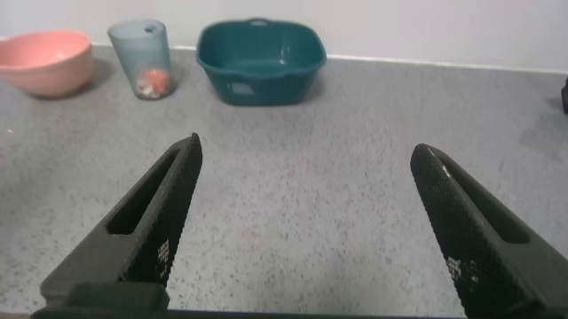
Q1. Length of the cup (longest side)? Measure in m. No need to be exact. Format: JSON
A1. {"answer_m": 0.13}

Q2. What width must the gripper clear to close on the cup? Measure in m. No need to be exact. Format: JSON
A2. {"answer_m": 0.07}

Q3. What's the distance between the bowl at (56,70) and the cup at (146,61)? Measure in m. No need to be exact. Format: JSON
A3. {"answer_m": 0.14}

